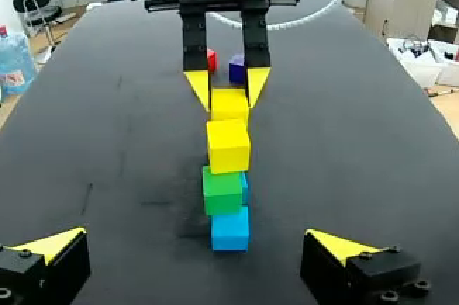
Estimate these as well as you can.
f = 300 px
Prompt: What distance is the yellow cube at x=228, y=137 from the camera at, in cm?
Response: 22.7

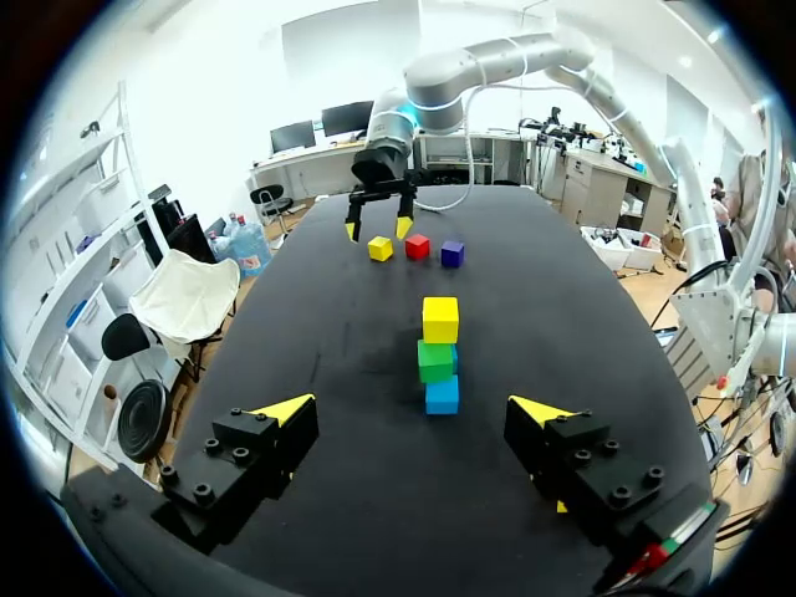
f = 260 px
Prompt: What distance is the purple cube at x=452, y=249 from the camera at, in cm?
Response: 41.0

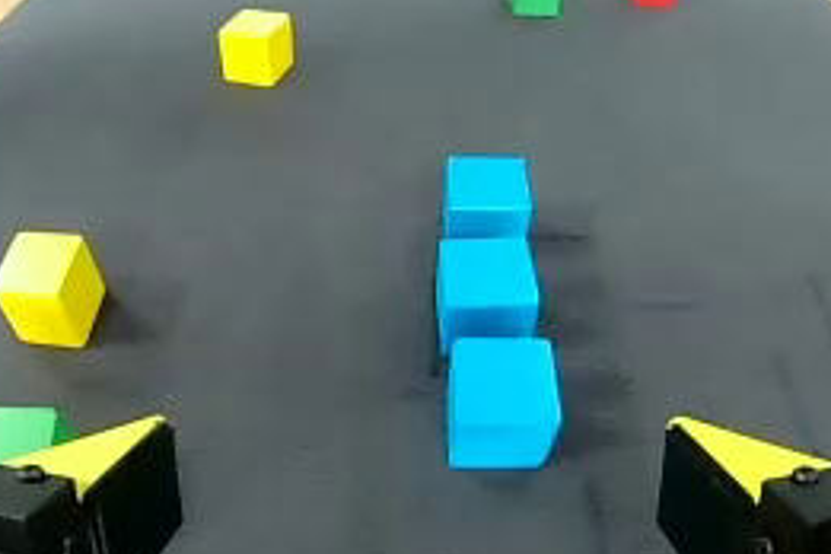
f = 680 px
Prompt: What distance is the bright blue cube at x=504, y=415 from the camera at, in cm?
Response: 17.9

